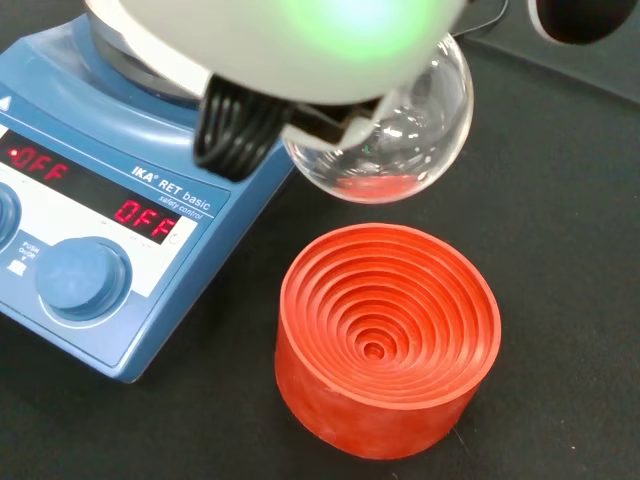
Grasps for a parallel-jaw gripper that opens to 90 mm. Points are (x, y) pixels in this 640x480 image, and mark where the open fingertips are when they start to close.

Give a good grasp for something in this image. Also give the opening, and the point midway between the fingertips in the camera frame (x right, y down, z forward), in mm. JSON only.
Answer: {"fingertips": [[36, 331], [130, 231]], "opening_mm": 56, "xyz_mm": [-102, 17, 264]}

